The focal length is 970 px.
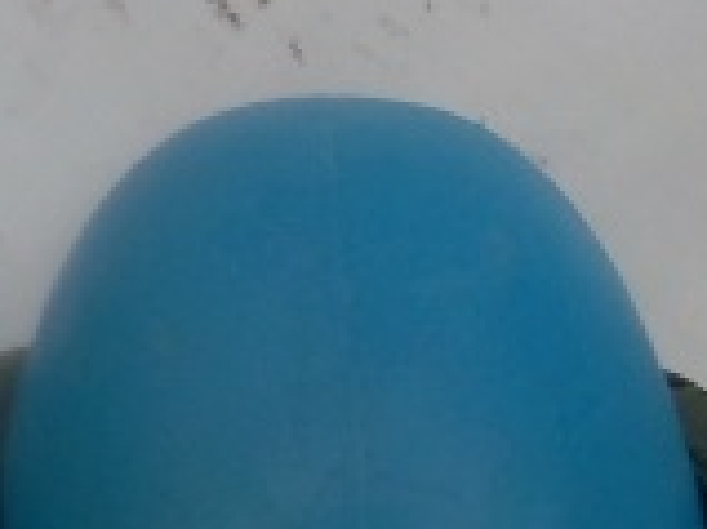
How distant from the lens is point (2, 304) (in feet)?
1.054

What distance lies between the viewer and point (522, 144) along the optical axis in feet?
1.101

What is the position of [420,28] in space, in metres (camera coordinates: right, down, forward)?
(0.020, -0.077, 0.332)

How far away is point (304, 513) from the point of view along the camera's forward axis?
0.068 metres

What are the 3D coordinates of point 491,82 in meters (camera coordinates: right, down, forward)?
(0.044, -0.059, 0.334)

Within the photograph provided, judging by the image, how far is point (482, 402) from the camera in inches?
3.02

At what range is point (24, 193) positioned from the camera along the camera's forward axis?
0.322 metres

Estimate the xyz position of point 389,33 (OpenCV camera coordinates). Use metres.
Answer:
(0.010, -0.076, 0.332)

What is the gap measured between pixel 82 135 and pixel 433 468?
27.6 centimetres

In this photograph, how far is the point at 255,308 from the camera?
80 millimetres

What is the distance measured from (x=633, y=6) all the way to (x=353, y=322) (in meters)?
0.287

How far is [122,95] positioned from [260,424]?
27.1cm

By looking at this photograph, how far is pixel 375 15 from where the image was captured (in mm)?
331

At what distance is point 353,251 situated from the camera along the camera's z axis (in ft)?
0.279

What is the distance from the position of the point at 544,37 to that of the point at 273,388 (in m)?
0.282

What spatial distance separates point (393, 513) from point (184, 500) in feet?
0.050

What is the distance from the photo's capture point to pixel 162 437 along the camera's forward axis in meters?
0.073
